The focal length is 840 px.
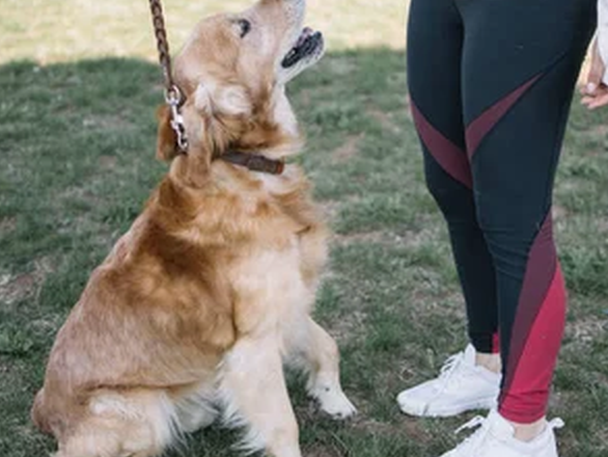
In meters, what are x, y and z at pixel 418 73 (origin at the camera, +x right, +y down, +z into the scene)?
(0.41, -0.55, 2.96)

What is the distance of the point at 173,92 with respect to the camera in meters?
2.89

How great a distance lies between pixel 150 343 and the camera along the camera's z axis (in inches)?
125

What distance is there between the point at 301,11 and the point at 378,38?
498cm

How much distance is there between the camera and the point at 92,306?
10.6ft

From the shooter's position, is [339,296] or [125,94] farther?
[125,94]

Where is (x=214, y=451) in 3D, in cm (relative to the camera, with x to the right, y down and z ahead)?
(-37, 92, 349)

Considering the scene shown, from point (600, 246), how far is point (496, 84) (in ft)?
8.14

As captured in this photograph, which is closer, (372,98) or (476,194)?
(476,194)

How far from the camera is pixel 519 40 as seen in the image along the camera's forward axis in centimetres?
246

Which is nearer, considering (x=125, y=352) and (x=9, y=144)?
(x=125, y=352)

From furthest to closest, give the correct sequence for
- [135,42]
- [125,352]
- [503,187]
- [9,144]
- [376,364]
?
[135,42] → [9,144] → [376,364] → [125,352] → [503,187]

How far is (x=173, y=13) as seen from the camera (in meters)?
9.09

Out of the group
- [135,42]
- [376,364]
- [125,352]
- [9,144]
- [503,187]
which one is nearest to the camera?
[503,187]

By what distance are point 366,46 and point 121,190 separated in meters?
3.43

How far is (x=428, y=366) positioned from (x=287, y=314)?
1.03m

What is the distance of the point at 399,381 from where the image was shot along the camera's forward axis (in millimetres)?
3857

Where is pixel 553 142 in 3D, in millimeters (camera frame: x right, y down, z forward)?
(798, -276, 2665)

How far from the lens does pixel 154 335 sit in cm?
318

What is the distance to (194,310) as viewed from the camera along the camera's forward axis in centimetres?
317

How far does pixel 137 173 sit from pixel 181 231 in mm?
2684

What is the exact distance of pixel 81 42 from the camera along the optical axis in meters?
8.34

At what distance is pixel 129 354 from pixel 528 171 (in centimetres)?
160
